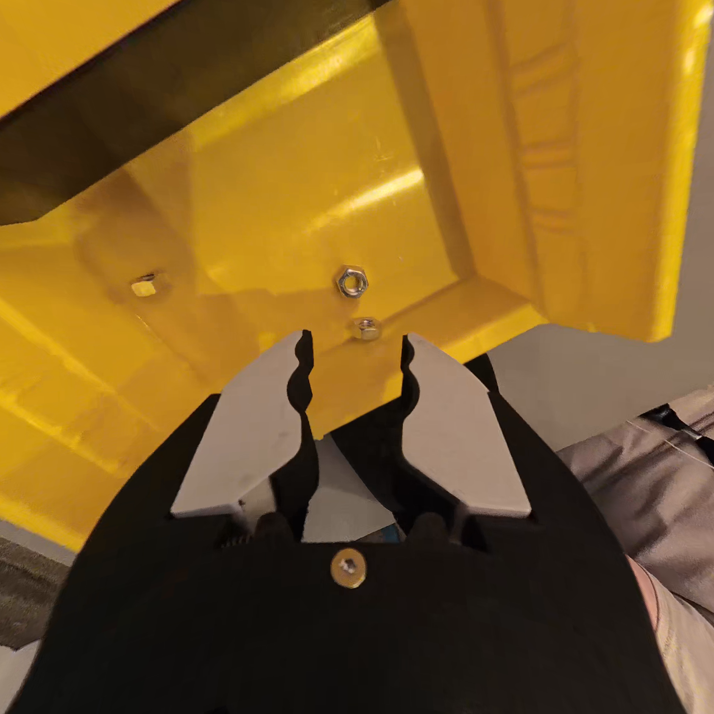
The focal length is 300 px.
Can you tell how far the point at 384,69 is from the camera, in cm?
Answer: Estimated at 13.4 centimeters.
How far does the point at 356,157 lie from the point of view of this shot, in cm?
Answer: Around 14.8 centimeters.
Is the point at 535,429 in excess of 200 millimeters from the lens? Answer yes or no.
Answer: yes
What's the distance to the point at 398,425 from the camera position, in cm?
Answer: It's roughly 22.1 centimeters from the lens.
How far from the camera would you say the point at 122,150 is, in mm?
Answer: About 119 millimeters.
